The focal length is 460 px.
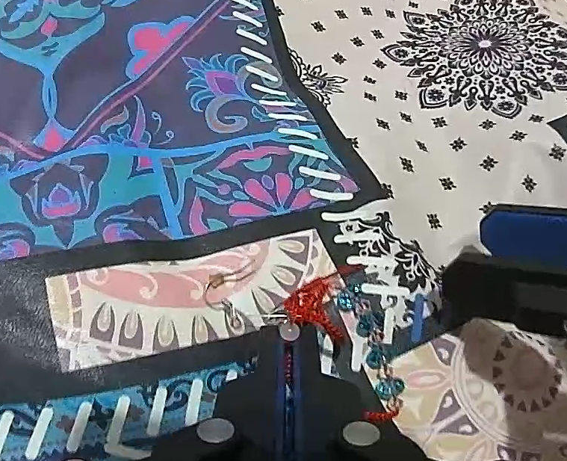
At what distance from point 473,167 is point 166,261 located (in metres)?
0.128

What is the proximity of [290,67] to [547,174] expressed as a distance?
0.121m

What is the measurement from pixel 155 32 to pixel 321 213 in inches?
4.14

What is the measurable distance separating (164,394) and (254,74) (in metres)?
0.137

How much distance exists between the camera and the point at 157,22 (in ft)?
0.580

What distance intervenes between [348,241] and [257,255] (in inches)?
1.16

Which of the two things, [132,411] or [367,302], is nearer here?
[132,411]

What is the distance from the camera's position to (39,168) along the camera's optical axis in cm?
13.1

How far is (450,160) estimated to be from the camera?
0.186 meters

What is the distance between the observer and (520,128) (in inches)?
6.98

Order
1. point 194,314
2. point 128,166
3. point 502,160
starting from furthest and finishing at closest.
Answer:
point 502,160, point 128,166, point 194,314

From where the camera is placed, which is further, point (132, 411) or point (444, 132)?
point (444, 132)

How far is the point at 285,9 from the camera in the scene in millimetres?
208

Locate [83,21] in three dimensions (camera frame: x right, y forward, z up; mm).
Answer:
(-84, 164, 87)

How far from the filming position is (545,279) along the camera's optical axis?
9.8cm

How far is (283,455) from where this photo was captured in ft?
0.253

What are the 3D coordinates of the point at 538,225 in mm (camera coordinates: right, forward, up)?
(77, 123, 1)

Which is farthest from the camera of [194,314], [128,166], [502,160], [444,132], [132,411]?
[444,132]

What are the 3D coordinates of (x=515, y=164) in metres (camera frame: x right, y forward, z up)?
(0.095, 0.170, 0.027)

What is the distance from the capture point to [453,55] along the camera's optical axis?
0.213 metres

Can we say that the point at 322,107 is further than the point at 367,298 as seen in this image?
Yes

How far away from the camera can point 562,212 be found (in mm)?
120

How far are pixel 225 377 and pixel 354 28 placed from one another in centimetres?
18.8
